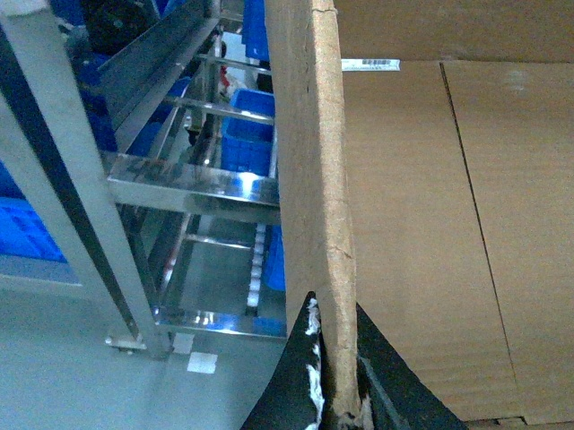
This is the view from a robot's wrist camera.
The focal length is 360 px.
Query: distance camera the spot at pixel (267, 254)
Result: I'd estimate 82.4 centimeters.
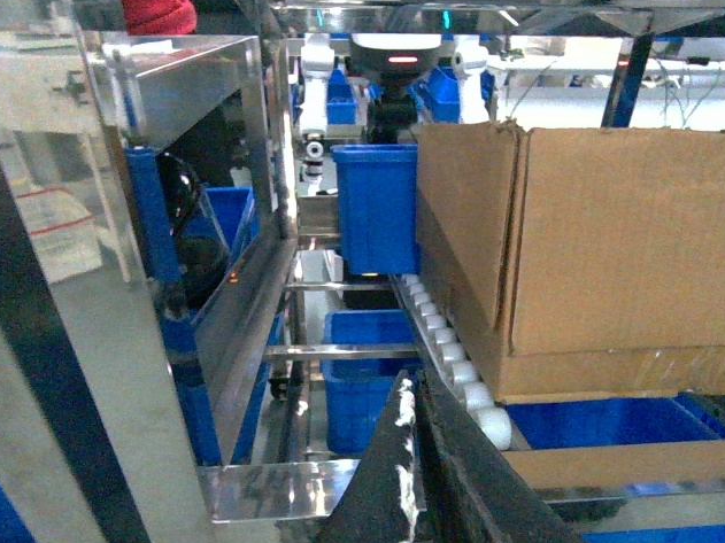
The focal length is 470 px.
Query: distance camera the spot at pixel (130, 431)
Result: I'd estimate 21.9 centimeters.
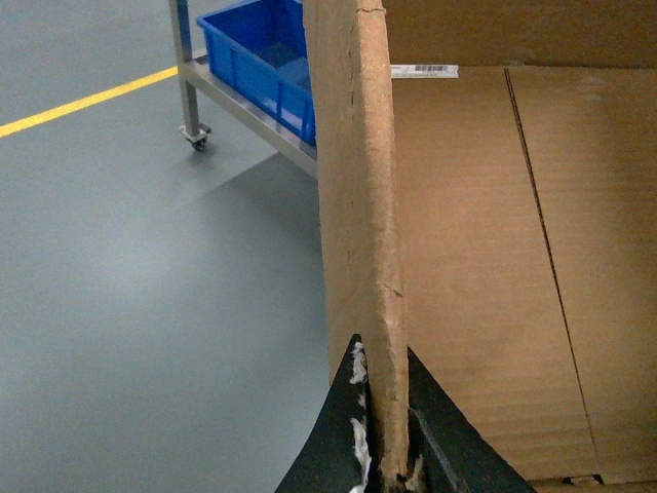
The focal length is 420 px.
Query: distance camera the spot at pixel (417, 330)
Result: I'd estimate 25.6 centimeters.
